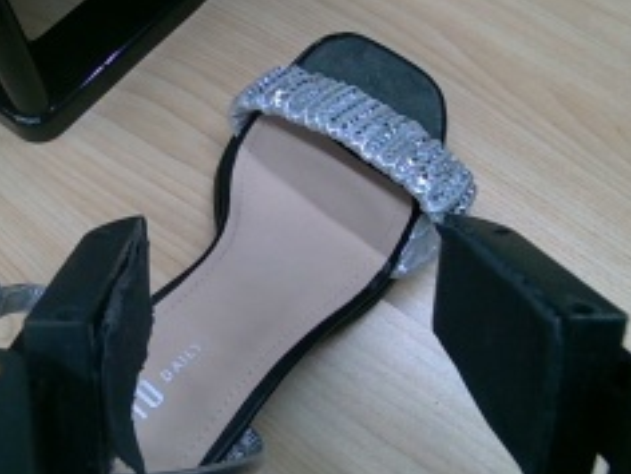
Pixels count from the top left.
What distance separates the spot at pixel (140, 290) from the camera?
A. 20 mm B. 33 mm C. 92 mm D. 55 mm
C. 92 mm
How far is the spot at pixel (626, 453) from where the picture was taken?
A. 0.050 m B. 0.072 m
B. 0.072 m
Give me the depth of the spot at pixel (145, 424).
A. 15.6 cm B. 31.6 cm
A. 15.6 cm
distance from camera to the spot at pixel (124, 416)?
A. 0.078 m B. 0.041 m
A. 0.078 m
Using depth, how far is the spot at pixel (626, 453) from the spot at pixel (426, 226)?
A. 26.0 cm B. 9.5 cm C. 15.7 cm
C. 15.7 cm
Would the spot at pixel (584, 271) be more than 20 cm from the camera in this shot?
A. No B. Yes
B. Yes
